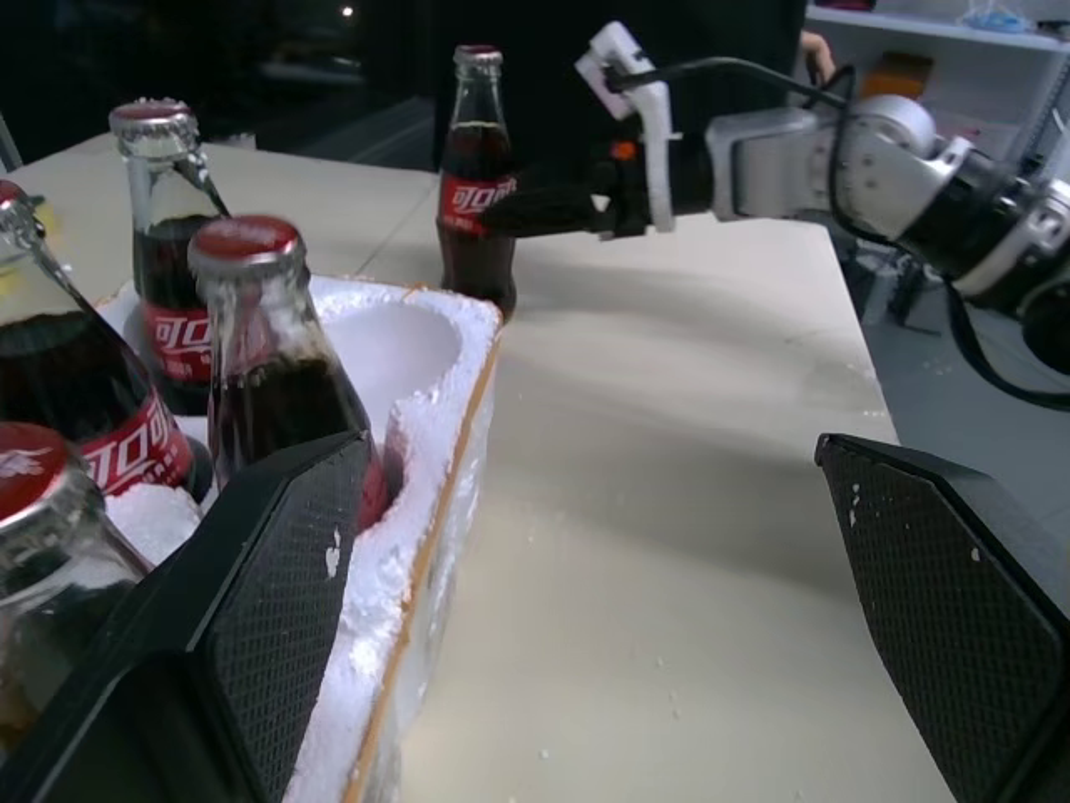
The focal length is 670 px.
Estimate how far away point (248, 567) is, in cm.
6.3
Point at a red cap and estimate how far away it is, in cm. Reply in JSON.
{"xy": [35, 452], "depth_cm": 10.8}
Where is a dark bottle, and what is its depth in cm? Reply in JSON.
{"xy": [477, 154], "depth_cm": 40.2}
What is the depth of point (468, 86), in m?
0.388
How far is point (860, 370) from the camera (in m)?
0.457
